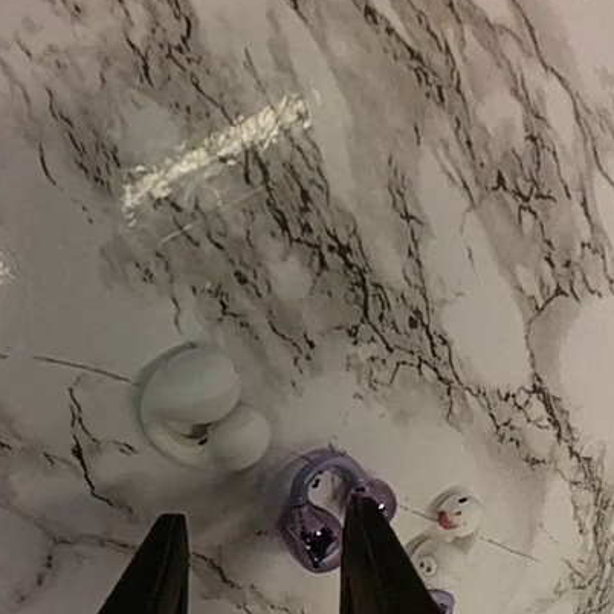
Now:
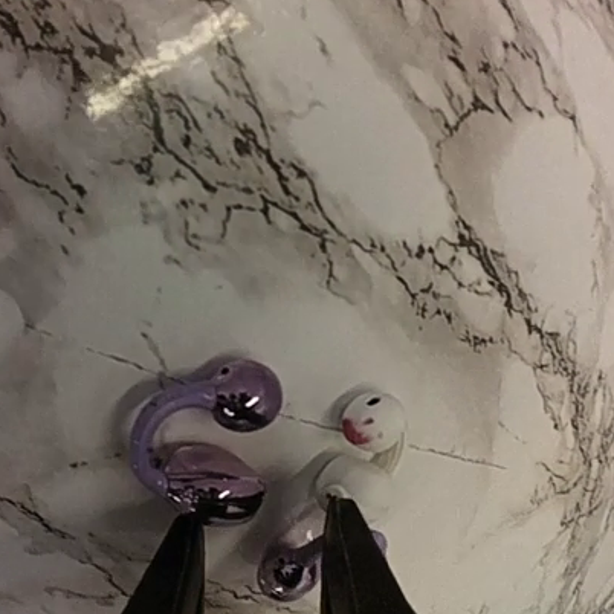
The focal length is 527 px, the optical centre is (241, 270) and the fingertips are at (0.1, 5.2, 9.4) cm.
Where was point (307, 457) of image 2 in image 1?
[410, 536]
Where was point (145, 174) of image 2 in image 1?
[353, 337]
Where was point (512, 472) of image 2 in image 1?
[543, 565]
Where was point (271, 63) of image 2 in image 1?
[438, 264]
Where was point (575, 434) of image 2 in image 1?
[594, 539]
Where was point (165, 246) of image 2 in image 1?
[356, 386]
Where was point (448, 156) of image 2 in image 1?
[534, 329]
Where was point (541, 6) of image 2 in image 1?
[611, 211]
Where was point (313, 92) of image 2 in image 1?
[460, 286]
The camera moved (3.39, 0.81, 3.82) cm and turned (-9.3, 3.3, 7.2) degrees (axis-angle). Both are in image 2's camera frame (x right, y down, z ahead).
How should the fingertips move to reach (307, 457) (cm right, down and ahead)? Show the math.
In image 1: (410, 536)
Lens distortion: too large to triangulate
Depth ≈ 10.6 cm
Right of the camera ≈ 1.4 cm
Down from the camera ≈ 3.9 cm
Offset = (right, down, depth) − fingertips = (1.4, 3.9, 10.6) − (0.1, 5.2, 9.4) = (1.3, -1.3, 1.2) cm
Between the fingers? no
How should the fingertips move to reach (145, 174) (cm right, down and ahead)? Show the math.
In image 1: (353, 337)
Lens distortion: small
With the camera's turn undone = (353, 337) rotated by (9.3, -3.3, -7.2) degrees = (323, 239)
Disparity in x = 323 − 145 = 178 px
Pixels from centre = 323 − 241 = 82 px
Depth = (focal length × move right − pixels from centre × move ahead) ÷ disparity = (527 × 3.39 − 82 × 3.82) ÷ 178 = (1786.53 − 313.24) ÷ 178 = 1473.29 ÷ 178 = 8.3 cm
Right of the camera = (x − centre x) × depth ÷ focal length = (145 − 241) × 8.3 ÷ 527 = -1.5 cm
Down from the camera = (y − centre y) × depth ÷ focal length = (174 − 270) × 8.3 ÷ 527 = -1.5 cm
Offset = (right, down, depth) − fingertips = (-1.5, -1.5, 8.3) − (0.1, 5.2, 9.4) = (-1.6, -6.7, -1.1) cm
Between the fingers? no
